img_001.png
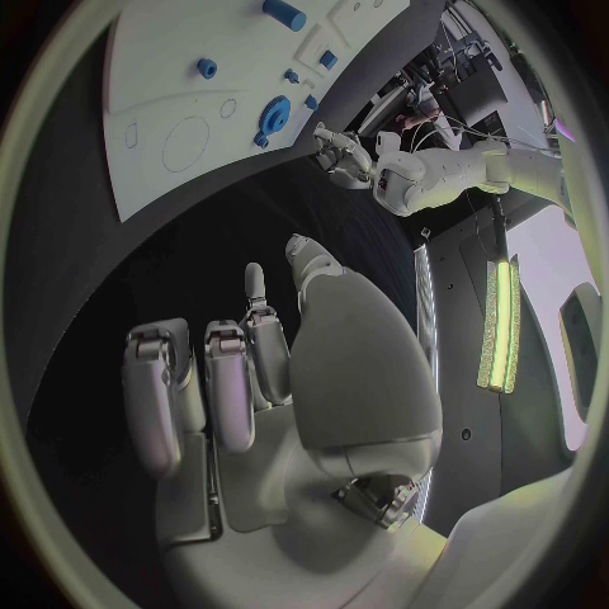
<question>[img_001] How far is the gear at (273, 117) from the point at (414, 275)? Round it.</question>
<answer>I get 251 cm.</answer>
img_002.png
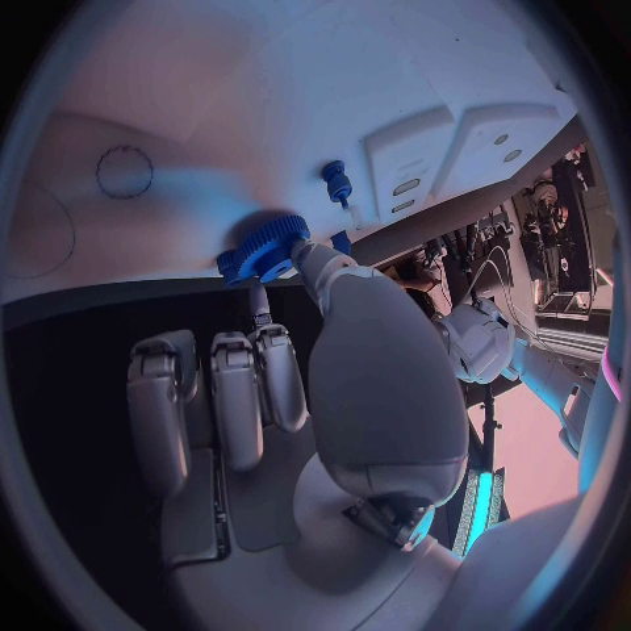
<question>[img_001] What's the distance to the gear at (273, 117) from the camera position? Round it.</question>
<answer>It's 21 cm away.</answer>
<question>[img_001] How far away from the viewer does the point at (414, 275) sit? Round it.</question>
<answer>Somewhere near 209 cm.</answer>
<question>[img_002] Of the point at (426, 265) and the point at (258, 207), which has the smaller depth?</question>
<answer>The point at (258, 207) is closest.</answer>
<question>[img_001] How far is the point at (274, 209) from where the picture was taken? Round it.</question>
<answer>66 cm or so.</answer>
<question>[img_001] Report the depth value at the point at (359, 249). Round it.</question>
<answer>111 cm or so.</answer>
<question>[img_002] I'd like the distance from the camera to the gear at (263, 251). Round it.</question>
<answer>About 11 cm.</answer>
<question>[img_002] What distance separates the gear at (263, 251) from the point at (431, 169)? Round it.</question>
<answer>Approximately 13 cm.</answer>
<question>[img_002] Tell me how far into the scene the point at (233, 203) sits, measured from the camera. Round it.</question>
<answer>About 9 cm from the camera.</answer>
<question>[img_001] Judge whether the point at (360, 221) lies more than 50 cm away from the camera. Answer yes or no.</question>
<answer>yes</answer>
